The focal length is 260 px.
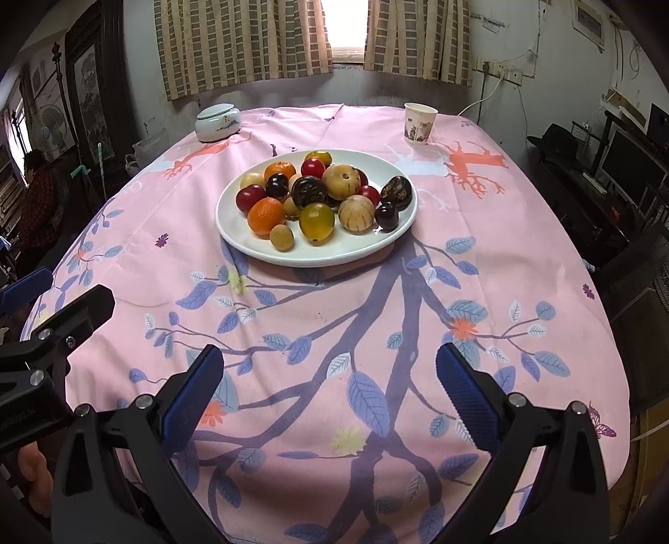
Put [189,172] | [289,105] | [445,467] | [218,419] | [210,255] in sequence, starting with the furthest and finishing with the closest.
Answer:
1. [289,105]
2. [189,172]
3. [210,255]
4. [218,419]
5. [445,467]

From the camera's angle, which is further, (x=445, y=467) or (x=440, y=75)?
(x=440, y=75)

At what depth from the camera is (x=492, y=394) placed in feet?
0.221

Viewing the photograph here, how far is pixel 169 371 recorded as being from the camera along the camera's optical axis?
0.190 metres

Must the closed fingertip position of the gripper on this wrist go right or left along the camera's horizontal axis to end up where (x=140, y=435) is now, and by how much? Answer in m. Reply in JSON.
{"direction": "left", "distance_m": 0.054}

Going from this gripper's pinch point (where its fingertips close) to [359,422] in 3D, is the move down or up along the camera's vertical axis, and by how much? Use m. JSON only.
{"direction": "down", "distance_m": 0.074}

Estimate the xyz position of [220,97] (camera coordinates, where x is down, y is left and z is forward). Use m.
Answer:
(-0.951, 0.597, 1.056)

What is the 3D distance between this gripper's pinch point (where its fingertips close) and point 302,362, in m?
0.085

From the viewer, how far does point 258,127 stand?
60.0 centimetres

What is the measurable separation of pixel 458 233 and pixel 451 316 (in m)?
0.119

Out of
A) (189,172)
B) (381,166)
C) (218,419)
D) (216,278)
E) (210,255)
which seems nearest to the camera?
(218,419)

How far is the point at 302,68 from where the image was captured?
2.783ft

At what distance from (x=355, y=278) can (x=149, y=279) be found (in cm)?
25.4

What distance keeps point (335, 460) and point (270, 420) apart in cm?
5.8

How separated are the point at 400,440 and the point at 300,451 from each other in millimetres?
72

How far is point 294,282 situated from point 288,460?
6.63 inches

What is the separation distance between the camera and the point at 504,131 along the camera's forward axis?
932mm

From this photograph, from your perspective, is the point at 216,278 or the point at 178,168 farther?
the point at 178,168

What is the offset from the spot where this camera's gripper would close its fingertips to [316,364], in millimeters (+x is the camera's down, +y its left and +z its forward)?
(37, 13, 72)

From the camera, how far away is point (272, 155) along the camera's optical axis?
457mm

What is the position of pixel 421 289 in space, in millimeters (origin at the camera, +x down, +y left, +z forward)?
(15, -89, 243)

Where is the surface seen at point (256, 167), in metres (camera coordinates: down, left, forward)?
(-0.167, 0.116, 0.366)

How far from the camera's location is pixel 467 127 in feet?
1.826

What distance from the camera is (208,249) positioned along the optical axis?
0.295 meters

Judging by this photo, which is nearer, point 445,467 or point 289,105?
point 445,467

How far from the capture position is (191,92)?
3.026ft

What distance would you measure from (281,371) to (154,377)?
12.4cm
